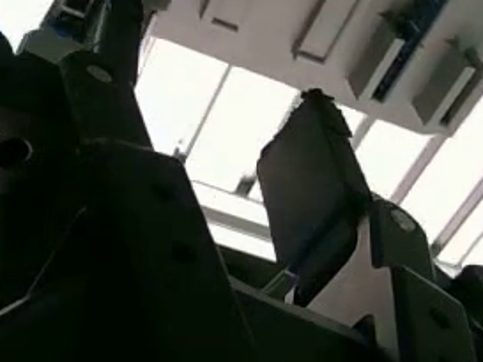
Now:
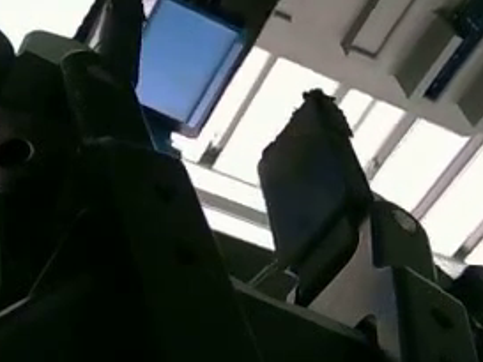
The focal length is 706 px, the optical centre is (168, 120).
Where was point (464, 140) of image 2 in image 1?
[426, 138]
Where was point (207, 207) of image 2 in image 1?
hidden
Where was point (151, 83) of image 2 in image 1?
hidden
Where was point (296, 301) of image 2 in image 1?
on the gripper
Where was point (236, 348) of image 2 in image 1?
on the gripper
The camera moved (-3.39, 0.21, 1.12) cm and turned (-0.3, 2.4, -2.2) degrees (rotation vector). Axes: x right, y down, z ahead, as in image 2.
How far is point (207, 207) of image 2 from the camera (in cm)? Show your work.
In image 1: hidden, so can't triangulate
Estimated depth: about 37.8 cm
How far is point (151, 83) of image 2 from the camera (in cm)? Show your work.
In image 1: hidden, so can't triangulate
Estimated depth: about 16.0 cm
